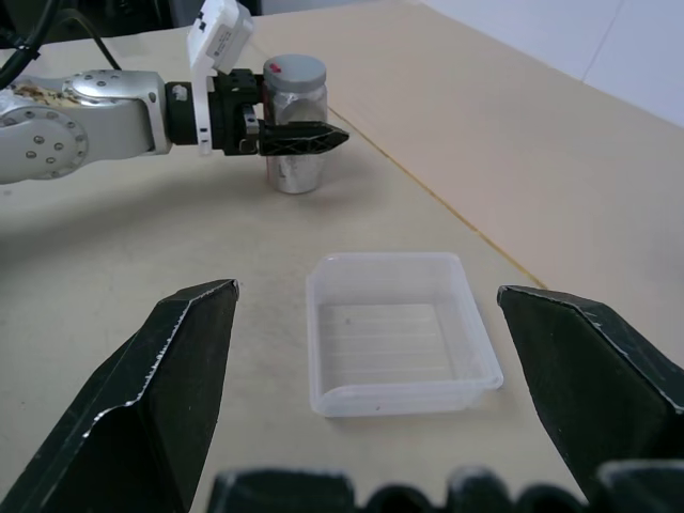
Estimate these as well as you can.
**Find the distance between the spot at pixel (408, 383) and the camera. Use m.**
Depth: 0.26 m.

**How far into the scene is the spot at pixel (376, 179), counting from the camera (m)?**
0.41 m.

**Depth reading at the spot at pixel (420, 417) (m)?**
Around 0.25 m.

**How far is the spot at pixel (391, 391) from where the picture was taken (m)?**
The depth is 0.24 m.

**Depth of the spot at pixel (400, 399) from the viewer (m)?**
About 0.24 m.

